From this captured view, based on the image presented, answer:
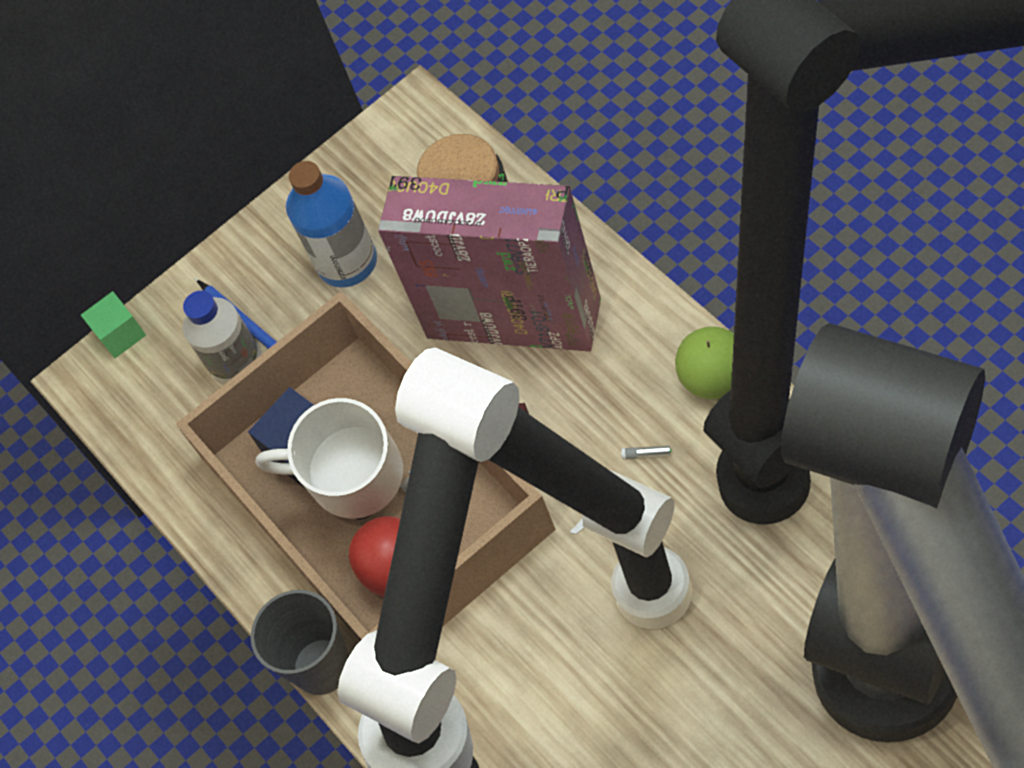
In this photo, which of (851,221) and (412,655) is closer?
(412,655)

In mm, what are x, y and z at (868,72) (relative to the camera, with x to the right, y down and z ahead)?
(521, -455, 2769)

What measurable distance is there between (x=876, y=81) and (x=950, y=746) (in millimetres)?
1412

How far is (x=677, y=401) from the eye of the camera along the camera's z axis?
1765 mm

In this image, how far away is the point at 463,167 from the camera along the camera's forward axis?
1.787 metres

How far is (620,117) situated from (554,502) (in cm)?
119.2

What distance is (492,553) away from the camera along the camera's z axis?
167.1 centimetres

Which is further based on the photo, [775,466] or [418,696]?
[775,466]

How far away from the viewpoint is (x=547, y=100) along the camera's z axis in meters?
2.852

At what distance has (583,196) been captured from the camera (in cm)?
275.9

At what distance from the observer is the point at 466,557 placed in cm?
164.7

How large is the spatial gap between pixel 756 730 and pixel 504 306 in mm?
450

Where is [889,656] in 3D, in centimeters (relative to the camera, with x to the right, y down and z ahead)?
(29.2, 21.1, 146.6)

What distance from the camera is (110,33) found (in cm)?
202.6

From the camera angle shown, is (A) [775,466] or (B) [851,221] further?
(B) [851,221]

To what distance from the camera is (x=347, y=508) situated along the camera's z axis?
1678 millimetres

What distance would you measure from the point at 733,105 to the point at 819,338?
64.83 inches
